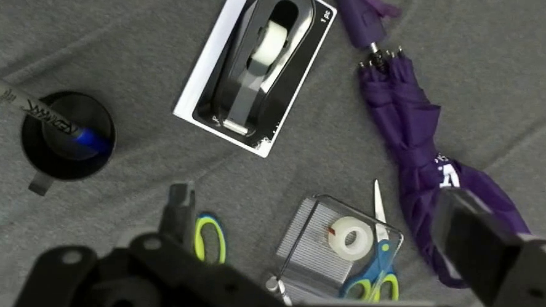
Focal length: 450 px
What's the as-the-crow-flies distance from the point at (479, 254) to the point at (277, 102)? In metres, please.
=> Approx. 0.407 m.
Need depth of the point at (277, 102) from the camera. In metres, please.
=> Approx. 0.533 m.
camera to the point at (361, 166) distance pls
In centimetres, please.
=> Approx. 60.5 cm.
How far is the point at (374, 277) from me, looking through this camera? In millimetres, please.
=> Approx. 632 mm.
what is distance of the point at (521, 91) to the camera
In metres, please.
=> Approx. 0.671 m.
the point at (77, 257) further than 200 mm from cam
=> No.
